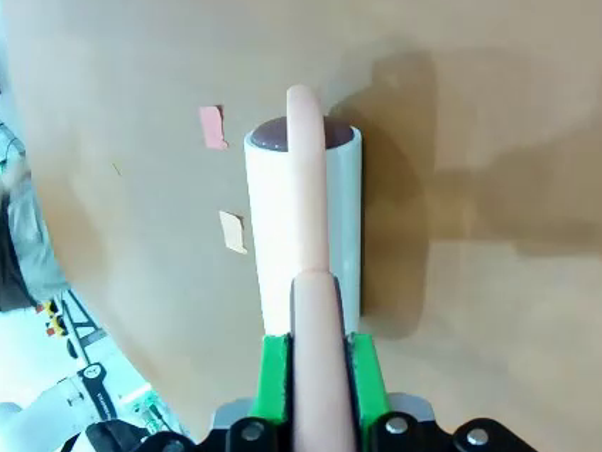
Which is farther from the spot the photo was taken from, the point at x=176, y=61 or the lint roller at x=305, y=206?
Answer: the point at x=176, y=61
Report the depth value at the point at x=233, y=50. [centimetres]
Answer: 26.8 cm
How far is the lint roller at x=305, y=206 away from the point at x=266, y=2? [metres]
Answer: 0.122 m
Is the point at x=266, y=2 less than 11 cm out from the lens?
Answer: no
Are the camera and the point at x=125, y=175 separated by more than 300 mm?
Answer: yes
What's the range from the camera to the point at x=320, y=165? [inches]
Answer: 6.7 in
